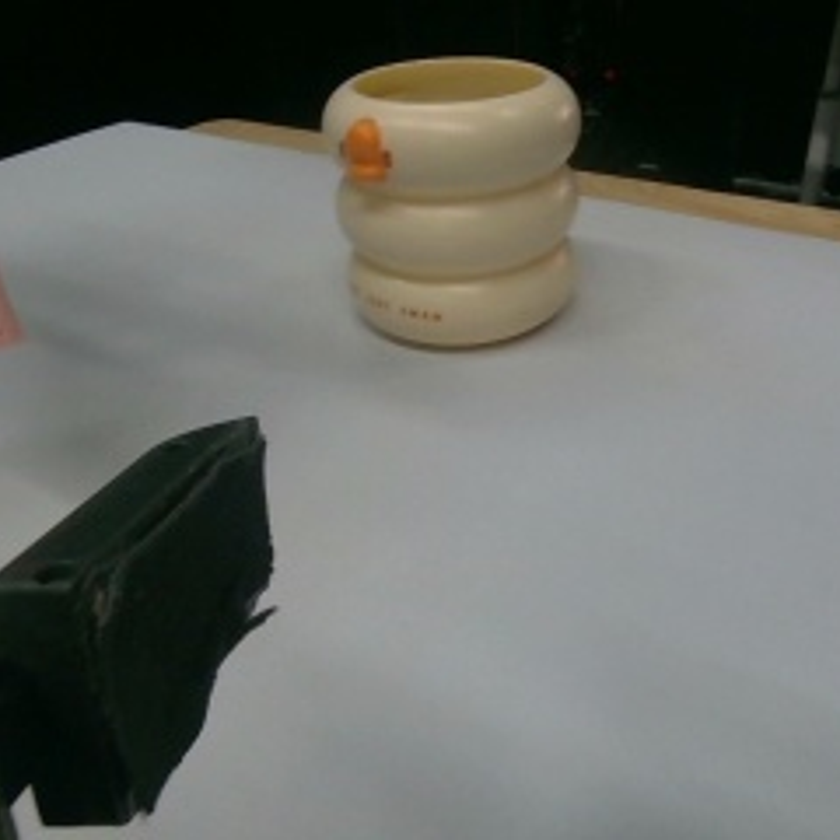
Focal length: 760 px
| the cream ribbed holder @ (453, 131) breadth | 9.5cm |
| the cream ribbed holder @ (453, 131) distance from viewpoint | 26.7cm |
